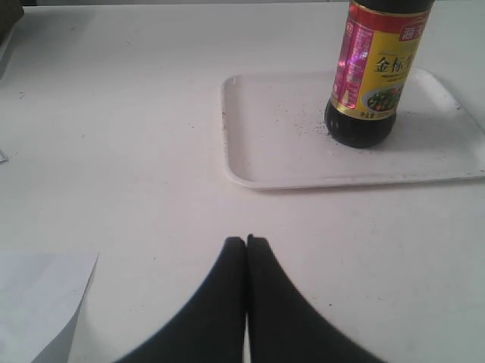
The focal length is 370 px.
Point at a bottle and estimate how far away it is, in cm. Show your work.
Location: (370, 75)
Endpoints: (339, 56), (406, 78)
Apparent size = √((406 − 339)² + (78 − 56)²) = 71 px
Physical size ≈ 5.9 cm
Distance from the camera = focal length × physical size ÷ apparent size = 370 × 5.9 ÷ 71 = 30.7 cm
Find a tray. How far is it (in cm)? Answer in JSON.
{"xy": [280, 152], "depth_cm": 36.4}
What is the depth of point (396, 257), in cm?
27.6
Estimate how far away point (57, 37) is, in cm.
55.9
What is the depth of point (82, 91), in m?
0.449
